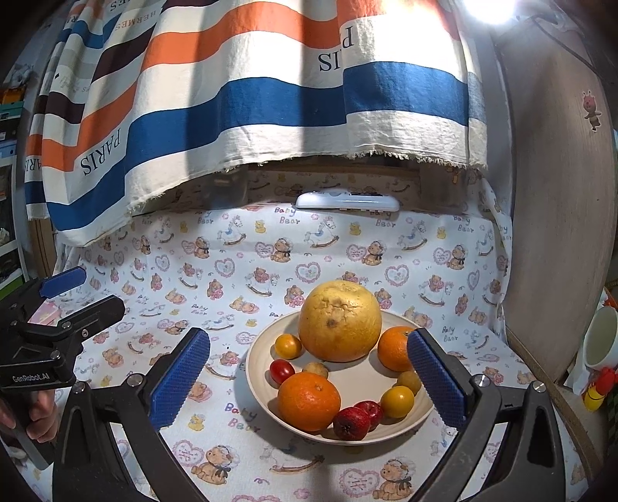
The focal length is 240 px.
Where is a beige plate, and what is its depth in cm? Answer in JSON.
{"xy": [359, 390], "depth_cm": 19.3}
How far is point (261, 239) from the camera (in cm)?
33.1
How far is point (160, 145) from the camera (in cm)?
23.1
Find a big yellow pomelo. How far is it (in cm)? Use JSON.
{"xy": [340, 321], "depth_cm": 20.4}
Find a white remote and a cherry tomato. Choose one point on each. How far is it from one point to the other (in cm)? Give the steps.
White remote: at (348, 202), depth: about 29.8 cm
Cherry tomato: at (282, 371), depth: about 19.7 cm
Offset across the image: about 19.1 cm
Depth offset = 29.8 - 19.7 = 10.1 cm
Total distance = sqrt(offset across the image^2 + depth offset^2) = sqrt(19.1^2 + 10.1^2) = 21.6 cm
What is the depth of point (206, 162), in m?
0.29
